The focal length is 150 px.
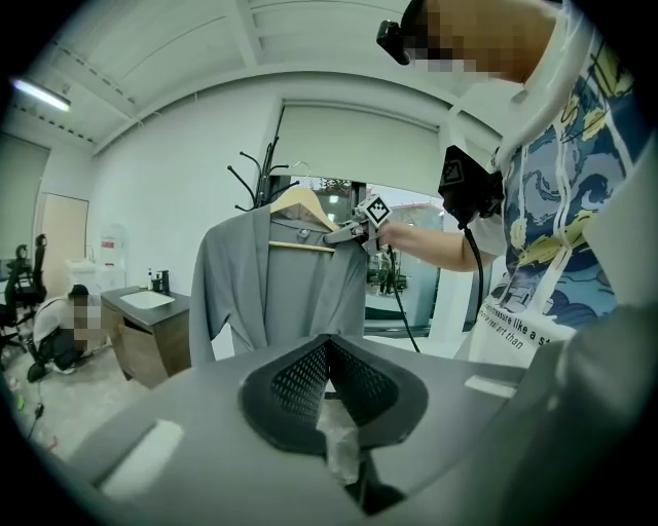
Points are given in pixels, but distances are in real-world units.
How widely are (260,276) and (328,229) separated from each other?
0.726ft

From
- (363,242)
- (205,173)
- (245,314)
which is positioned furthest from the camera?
(205,173)

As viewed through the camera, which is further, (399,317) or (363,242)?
(399,317)

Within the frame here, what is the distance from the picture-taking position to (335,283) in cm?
43.4

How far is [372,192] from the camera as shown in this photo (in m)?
1.217

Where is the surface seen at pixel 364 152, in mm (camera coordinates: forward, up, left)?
(1135, 911, -295)

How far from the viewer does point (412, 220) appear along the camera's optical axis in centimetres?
127.0

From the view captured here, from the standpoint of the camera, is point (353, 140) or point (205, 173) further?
point (353, 140)

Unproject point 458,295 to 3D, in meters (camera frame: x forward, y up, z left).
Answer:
(0.999, -0.272, -1.007)

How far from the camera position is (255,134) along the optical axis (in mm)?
917

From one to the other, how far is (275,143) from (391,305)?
58.26 inches

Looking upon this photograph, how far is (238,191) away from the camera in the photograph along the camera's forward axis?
0.937 metres

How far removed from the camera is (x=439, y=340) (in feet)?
3.448

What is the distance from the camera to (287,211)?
39.4cm

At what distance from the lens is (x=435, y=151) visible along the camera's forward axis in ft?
3.740

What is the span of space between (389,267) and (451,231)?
2.004 feet

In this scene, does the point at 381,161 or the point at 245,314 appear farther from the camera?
the point at 381,161

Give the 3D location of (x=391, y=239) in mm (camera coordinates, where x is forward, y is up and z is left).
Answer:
(432, 61, -180)

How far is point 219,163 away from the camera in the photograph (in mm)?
924

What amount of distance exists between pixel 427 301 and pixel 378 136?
1.624 metres

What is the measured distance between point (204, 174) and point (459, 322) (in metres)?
2.358

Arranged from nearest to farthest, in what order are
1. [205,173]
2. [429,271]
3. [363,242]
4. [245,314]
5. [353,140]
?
[245,314] → [363,242] → [205,173] → [353,140] → [429,271]

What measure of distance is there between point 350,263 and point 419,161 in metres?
1.369
